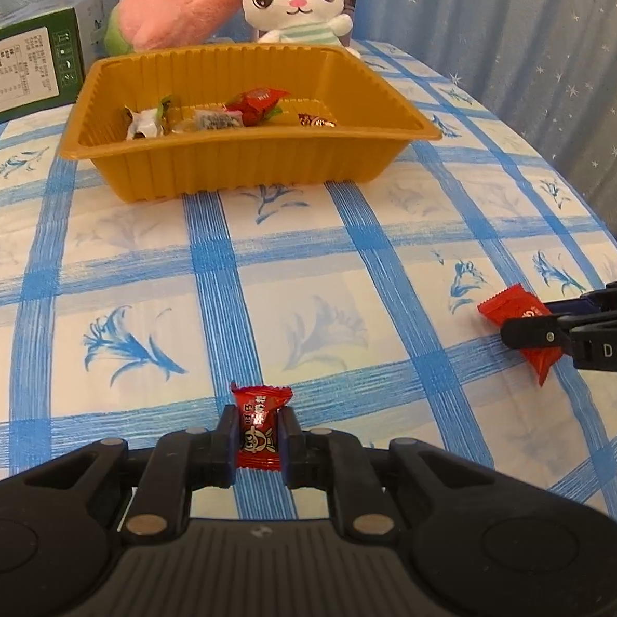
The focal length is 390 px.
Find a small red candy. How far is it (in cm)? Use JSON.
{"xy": [257, 402], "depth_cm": 15.1}
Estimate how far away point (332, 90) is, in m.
0.363
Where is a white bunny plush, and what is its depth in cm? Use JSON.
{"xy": [312, 17], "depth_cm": 34.5}
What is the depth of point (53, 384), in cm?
19.7
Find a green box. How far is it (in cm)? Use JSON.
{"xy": [24, 62], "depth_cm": 30.9}
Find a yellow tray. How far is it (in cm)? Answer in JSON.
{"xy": [326, 81], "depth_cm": 36.7}
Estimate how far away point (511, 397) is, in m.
0.208
